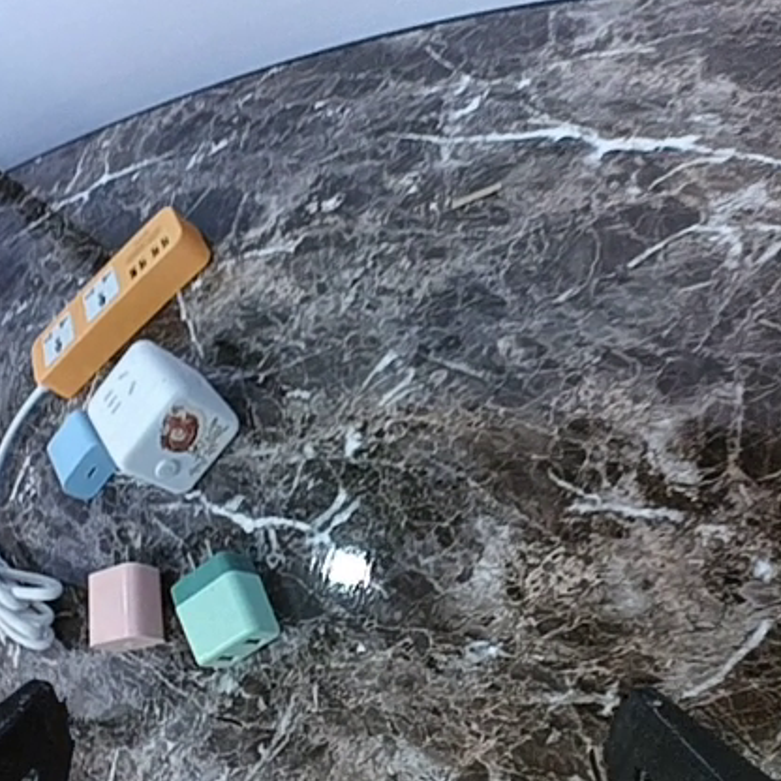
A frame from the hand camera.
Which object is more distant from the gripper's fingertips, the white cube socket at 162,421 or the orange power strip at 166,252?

orange power strip

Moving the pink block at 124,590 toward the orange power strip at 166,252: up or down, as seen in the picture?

up

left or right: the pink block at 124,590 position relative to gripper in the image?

left

